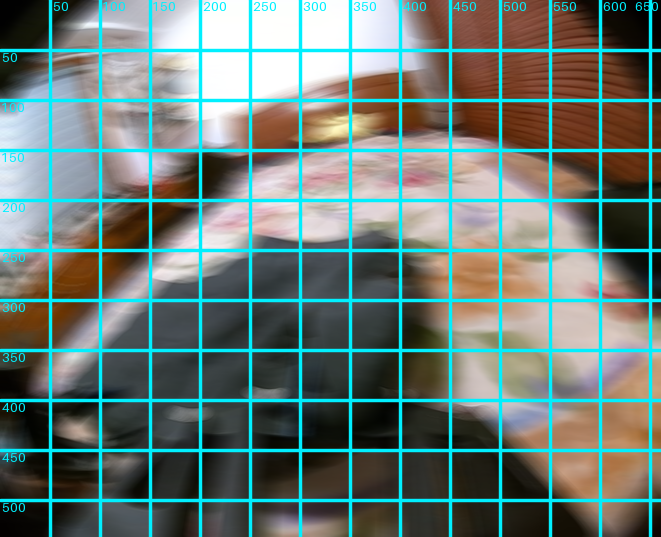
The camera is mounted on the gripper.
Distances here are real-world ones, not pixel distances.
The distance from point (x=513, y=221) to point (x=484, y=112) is 90.3cm.
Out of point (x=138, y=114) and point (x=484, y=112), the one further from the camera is point (x=138, y=114).
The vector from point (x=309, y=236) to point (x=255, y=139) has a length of 155.3cm.
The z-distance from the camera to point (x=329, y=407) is 7.5cm.
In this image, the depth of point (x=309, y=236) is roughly 51.2cm.
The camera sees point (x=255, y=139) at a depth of 164.2cm.
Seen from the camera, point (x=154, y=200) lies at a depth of 133.1cm.
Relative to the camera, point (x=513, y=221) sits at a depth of 35.8cm.
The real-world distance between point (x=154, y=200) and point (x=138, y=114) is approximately 95.4cm.
